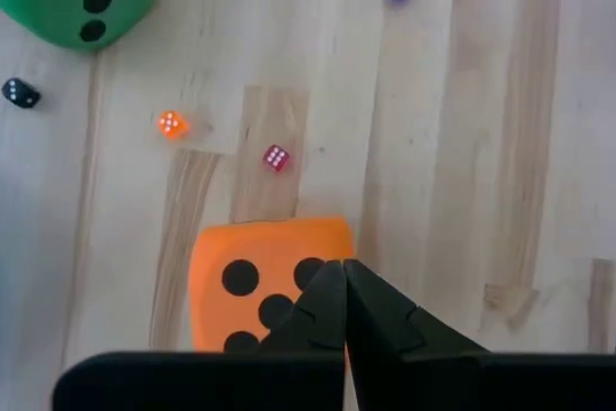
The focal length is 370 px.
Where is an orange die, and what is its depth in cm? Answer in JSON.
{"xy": [173, 125], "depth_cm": 23.6}
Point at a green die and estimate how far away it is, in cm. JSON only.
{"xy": [80, 24], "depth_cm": 21.2}
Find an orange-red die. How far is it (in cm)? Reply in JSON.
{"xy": [257, 260], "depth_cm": 16.6}
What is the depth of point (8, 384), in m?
0.242
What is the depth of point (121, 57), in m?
0.245
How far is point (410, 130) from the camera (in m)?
0.249
